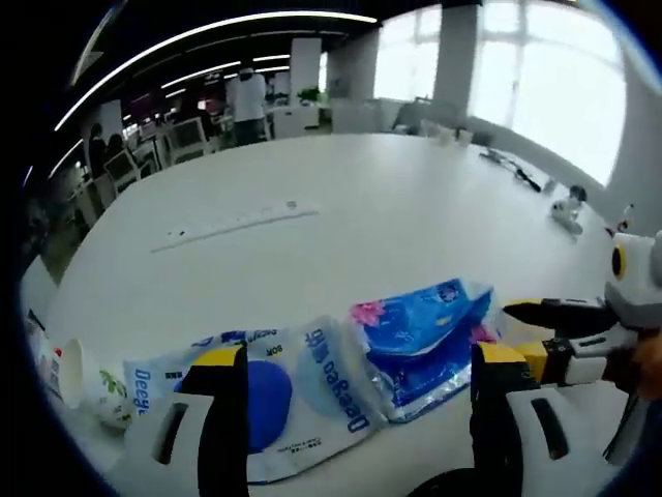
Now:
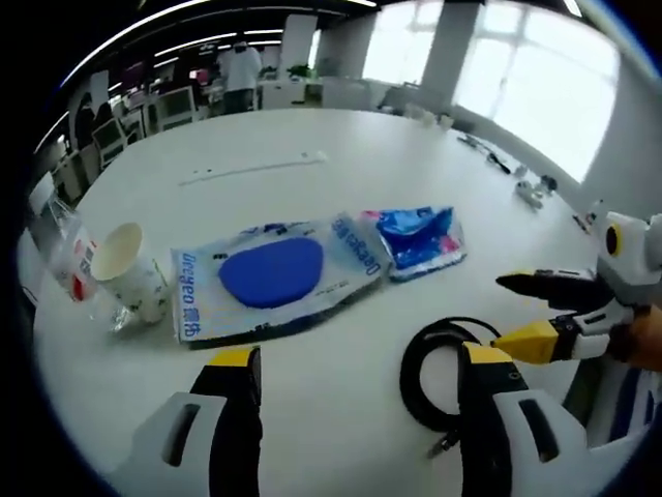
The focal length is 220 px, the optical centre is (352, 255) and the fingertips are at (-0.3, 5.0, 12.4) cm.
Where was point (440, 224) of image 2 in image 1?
[473, 313]
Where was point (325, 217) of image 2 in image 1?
[299, 324]
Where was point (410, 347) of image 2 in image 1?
out of view
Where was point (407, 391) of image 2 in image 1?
out of view
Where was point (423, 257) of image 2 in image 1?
[442, 376]
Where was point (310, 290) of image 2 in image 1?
[272, 442]
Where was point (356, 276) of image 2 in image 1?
[333, 432]
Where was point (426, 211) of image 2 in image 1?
[454, 289]
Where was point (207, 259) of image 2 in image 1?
[160, 377]
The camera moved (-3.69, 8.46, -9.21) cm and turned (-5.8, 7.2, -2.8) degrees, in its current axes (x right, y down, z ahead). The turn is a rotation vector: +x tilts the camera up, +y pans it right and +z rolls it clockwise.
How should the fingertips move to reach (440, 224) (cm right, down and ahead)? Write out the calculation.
Match in image 1: (473, 313)
Lens distortion: too large to triangulate
Estimated depth: about 27.9 cm
Right of the camera: about 11.9 cm
Down from the camera: about -4.2 cm
From the fingertips = (right, down, depth) - fingertips = (11.9, -4.2, 27.9) - (-0.3, 5.0, 12.4) = (12.2, -9.2, 15.5) cm
Between the fingers? no
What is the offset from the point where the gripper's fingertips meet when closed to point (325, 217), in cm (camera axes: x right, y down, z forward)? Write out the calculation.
Match in image 1: (299, 324)
Lens distortion: small
Without the rotation = (299, 324) rotated by (5.8, -7.2, 2.8) degrees = (268, 299)
Parallax in y = 299 - 217 = 82 px
Pixels from centre = 299 - 255 = 44 px
Depth = (focal length * move down - pixels from centre * move ahead) / parallax = (220 * 8.46 - 44 * (-9.21)) / 82 = (1861.2 - (-405.24)) / 82 = 2266.44 / 82 = 27.6 cm
Right of the camera = (x - centre x) * depth / focal length = (325 - 352) * 27.6 / 220 = -3.4 cm
Down from the camera = (y - centre y) * depth / focal length = (217 - 255) * 27.6 / 220 = -4.8 cm
From the fingertips = (right, down, depth) - fingertips = (-3.4, -4.8, 27.6) - (-0.3, 5.0, 12.4) = (-3.1, -9.8, 15.2) cm
Between the fingers? no
